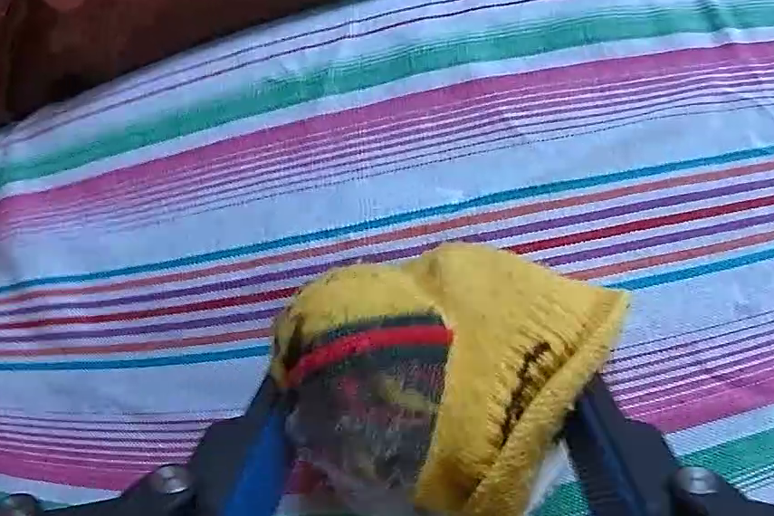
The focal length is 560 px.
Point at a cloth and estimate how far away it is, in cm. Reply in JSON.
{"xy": [435, 373], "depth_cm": 9.8}
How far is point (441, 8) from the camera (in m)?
0.184
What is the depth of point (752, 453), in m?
0.119
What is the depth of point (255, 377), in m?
0.146
